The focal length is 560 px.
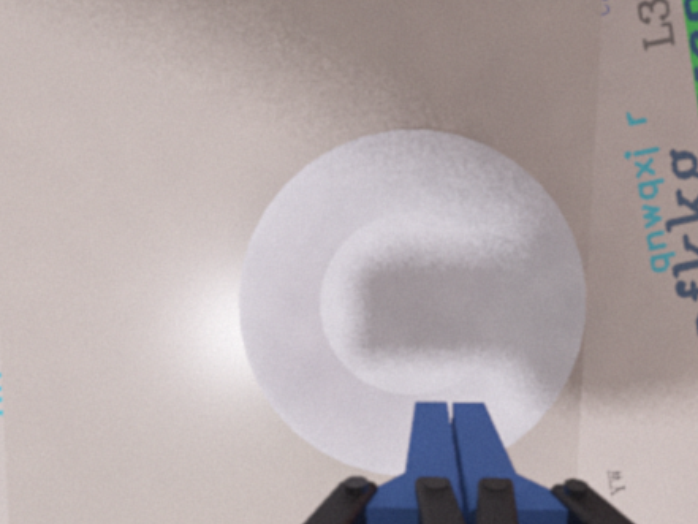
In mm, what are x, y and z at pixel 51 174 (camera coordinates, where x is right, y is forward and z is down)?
(-123, 252, -36)

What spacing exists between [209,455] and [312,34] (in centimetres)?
18.8

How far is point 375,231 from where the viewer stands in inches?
9.53

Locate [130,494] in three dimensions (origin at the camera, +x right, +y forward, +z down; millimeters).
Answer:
(-97, 255, 105)

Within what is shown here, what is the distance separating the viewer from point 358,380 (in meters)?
0.244

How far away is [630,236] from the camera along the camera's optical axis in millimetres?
241

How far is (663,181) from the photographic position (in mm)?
240

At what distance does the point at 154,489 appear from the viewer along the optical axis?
25.4cm

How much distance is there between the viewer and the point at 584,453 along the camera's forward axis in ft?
0.804

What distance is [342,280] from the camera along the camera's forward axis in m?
0.243

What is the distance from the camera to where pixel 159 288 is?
0.251 metres

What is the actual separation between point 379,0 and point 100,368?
7.77 inches
